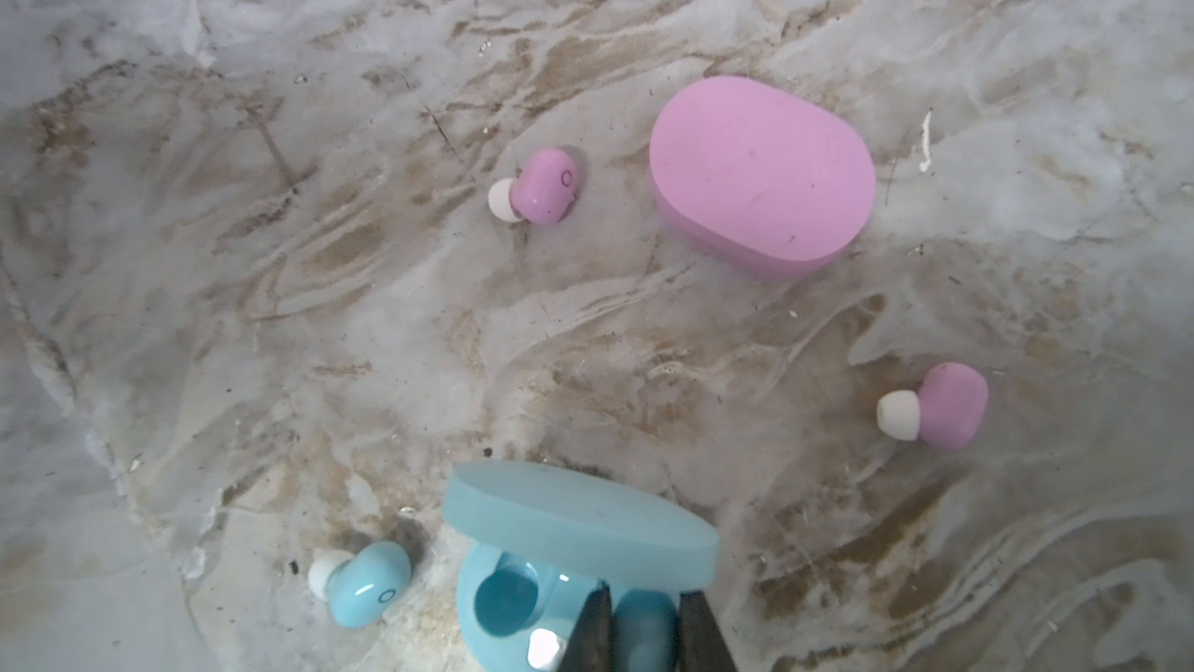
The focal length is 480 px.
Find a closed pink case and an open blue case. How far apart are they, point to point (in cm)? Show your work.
Closed pink case: pixel (763, 174), depth ~ 11.8 cm
Open blue case: pixel (485, 656), depth ~ 11.5 cm
Offset across the image ~ 12.9 cm
Depth offset = 11.8 - 11.5 = 0.3 cm
Distance = sqrt(offset across the image**2 + depth offset**2) = sqrt(12.9**2 + 0.3**2) = 12.9 cm
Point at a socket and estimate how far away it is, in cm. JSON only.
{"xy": [503, 600], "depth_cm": 11.8}
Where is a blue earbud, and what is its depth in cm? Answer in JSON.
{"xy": [643, 656], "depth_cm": 8.3}
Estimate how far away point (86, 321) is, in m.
0.154
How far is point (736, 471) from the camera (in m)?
0.135
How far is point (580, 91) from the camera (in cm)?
15.4
